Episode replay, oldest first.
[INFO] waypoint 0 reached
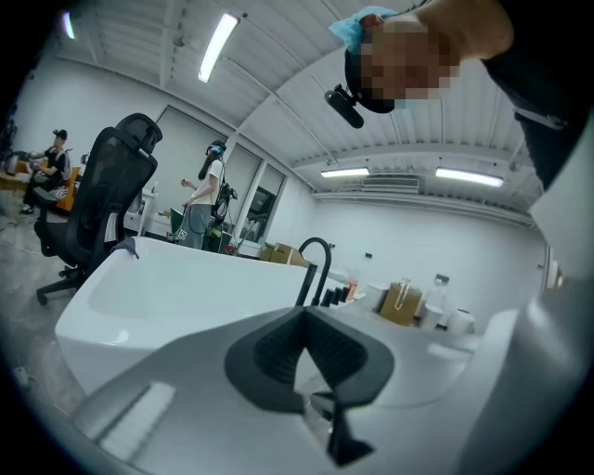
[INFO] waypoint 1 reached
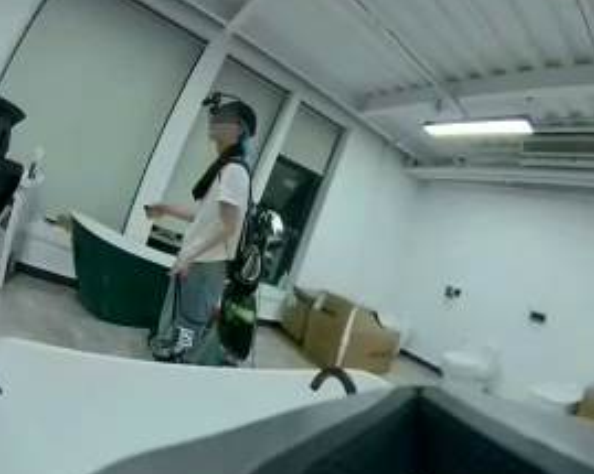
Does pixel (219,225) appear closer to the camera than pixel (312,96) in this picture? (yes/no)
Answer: Yes.
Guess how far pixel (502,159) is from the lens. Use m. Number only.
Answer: 3.2
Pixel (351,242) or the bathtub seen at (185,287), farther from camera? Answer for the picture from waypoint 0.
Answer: pixel (351,242)
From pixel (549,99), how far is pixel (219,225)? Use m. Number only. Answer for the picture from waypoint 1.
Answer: 2.7
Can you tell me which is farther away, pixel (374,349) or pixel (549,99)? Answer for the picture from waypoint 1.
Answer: pixel (374,349)
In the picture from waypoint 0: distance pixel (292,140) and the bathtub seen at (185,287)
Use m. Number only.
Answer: 3.2
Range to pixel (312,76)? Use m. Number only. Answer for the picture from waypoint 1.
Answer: 3.3
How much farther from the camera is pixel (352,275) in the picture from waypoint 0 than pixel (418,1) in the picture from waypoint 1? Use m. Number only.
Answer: 1.5
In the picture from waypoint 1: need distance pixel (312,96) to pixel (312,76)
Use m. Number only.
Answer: 0.3
